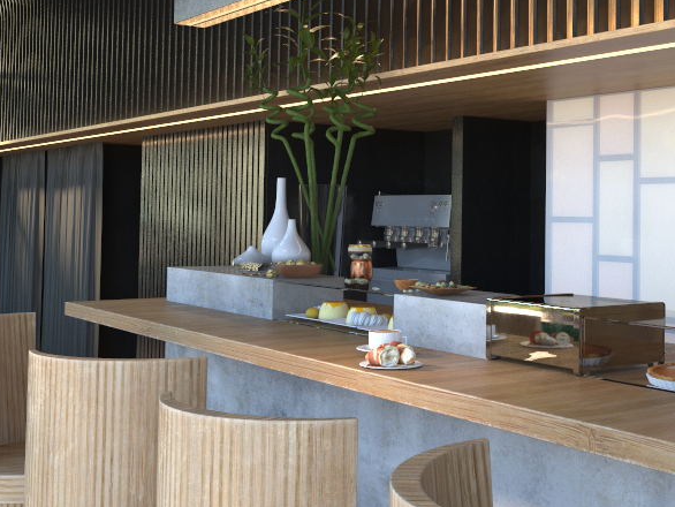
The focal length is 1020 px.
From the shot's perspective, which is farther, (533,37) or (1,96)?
(1,96)

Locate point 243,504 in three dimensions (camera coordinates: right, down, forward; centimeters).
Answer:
(-15, 40, 172)

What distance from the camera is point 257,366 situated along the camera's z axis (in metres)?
4.04

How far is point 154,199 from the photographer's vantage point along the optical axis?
7.92 m

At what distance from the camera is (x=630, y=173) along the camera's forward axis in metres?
4.50

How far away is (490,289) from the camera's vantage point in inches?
235

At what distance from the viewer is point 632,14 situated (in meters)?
3.21

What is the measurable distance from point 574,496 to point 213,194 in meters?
4.80

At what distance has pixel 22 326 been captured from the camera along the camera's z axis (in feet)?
11.5

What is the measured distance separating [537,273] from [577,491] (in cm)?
359

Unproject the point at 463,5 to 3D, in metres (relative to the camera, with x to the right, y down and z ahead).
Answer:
(0.49, -0.99, 3.98)

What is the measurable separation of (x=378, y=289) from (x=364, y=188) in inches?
137

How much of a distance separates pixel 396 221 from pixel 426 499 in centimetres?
524

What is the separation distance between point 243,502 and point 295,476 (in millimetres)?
95

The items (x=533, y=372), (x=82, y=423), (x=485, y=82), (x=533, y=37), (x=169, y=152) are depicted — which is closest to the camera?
(x=82, y=423)

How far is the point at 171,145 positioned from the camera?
7667mm

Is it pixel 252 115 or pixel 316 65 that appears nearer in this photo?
pixel 316 65

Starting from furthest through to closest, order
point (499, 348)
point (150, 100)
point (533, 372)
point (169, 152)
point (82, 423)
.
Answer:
point (169, 152)
point (150, 100)
point (499, 348)
point (533, 372)
point (82, 423)

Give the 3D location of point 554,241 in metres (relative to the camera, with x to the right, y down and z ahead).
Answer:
(1.06, -0.06, 4.94)

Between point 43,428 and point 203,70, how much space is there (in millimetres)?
3739

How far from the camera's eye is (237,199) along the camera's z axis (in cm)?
673

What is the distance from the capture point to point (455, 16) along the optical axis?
3.96 metres

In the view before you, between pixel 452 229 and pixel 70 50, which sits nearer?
pixel 452 229
